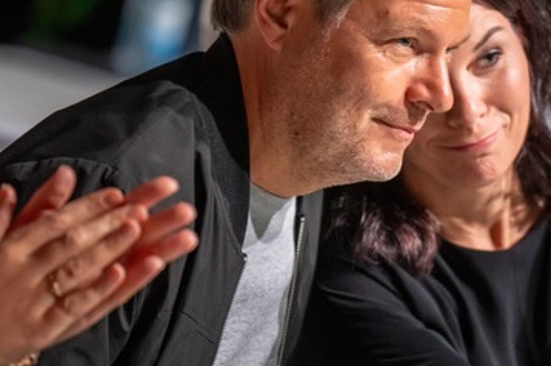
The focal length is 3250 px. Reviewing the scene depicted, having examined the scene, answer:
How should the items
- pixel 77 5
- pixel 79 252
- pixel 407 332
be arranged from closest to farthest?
pixel 79 252 < pixel 407 332 < pixel 77 5

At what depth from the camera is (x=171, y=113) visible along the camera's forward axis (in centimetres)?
288

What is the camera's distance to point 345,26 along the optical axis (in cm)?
293

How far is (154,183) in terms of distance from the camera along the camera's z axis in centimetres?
235

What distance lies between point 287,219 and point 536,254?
46cm

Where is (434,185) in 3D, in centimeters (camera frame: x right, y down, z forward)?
(17, 0, 350)

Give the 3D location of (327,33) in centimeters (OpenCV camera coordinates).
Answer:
(5, -14, 294)

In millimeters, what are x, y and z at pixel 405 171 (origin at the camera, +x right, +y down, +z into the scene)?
(141, -12, 3513)

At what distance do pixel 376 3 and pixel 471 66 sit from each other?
48 centimetres

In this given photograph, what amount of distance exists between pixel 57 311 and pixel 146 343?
0.49m

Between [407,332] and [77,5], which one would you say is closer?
[407,332]

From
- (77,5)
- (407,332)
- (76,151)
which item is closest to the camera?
(76,151)

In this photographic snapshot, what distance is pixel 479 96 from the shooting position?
338cm

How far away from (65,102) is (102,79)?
0.71 metres

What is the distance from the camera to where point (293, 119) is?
3.00 meters

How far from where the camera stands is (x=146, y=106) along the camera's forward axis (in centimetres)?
286

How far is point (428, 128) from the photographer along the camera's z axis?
340 cm

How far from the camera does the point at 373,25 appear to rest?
2.92 meters

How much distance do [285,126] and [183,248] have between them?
2.27ft

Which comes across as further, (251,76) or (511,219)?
(511,219)

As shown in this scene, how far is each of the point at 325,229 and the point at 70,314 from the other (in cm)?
120

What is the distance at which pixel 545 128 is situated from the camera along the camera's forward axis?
12.0 feet
